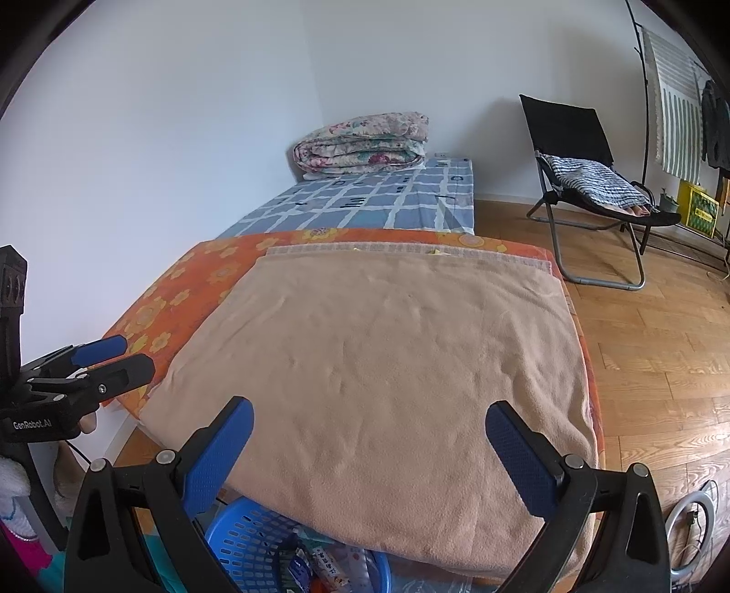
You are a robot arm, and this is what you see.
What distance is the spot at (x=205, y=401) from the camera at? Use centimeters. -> It's 35.6 cm away.
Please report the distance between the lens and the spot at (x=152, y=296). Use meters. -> Estimated at 0.703 m.
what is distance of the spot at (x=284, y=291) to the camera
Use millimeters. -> The camera is 528 mm from the spot at (x=284, y=291).
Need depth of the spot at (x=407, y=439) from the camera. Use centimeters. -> That's 28.7 cm.
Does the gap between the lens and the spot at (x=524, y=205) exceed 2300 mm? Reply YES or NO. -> NO
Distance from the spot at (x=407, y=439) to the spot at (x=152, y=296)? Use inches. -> About 34.0 in, straight-line.
